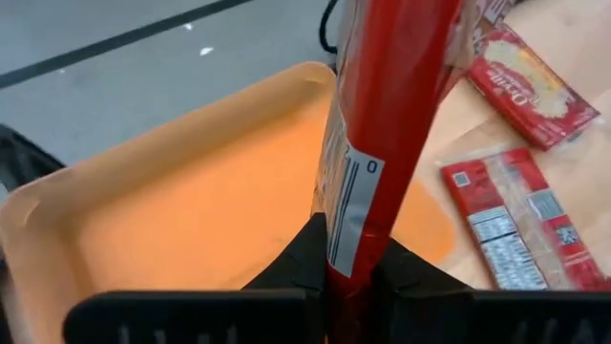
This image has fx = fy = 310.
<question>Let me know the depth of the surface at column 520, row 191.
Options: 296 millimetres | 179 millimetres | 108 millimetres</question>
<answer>296 millimetres</answer>
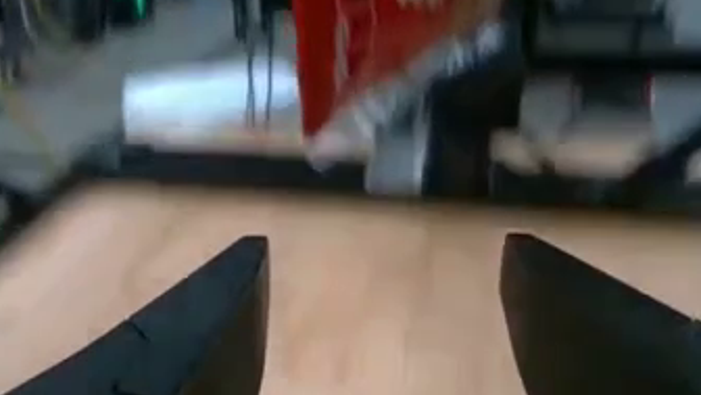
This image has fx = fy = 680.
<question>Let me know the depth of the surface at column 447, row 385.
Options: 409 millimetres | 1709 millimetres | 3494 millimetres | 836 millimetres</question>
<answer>409 millimetres</answer>
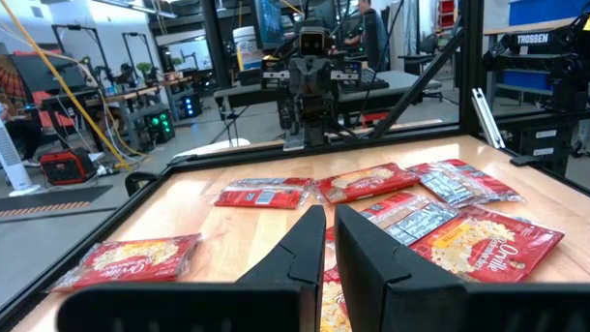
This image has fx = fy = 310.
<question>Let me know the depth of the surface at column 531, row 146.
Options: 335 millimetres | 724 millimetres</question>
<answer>724 millimetres</answer>
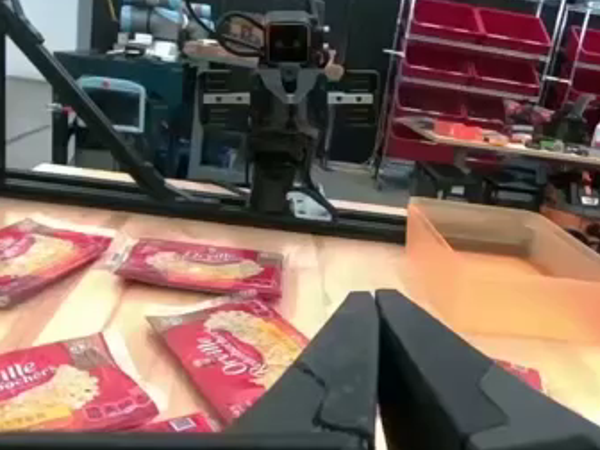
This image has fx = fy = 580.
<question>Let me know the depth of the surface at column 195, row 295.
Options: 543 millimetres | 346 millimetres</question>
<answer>543 millimetres</answer>
